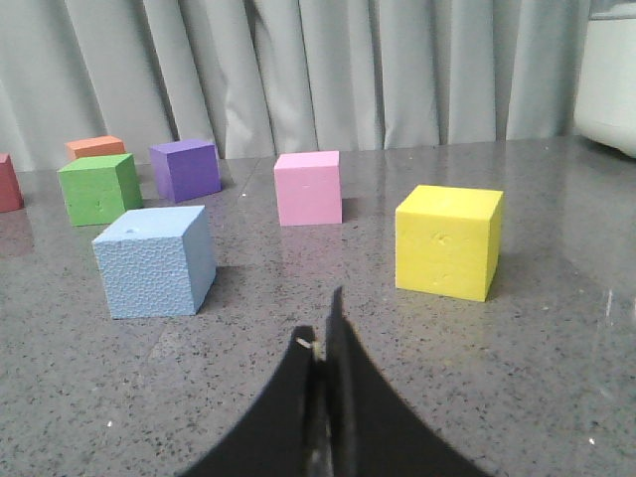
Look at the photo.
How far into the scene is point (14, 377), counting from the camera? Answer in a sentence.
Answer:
The camera is 29.0 centimetres from point (14, 377).
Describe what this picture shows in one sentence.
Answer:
Several plain blocks in different colours sit on a speckled grey surface in front of a pale curtain, with a dark gripper at the bottom of the view.
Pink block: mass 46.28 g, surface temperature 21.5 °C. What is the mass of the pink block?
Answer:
46.28 g
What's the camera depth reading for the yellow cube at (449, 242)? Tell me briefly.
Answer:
Around 32.3 centimetres.
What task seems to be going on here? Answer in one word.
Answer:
Grasping
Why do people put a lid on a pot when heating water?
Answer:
A lid keeps the heat in, so the water boils sooner.
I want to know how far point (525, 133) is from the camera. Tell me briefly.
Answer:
75.1 centimetres or so.
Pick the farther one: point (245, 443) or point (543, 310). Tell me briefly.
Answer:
Point (543, 310), by depth.
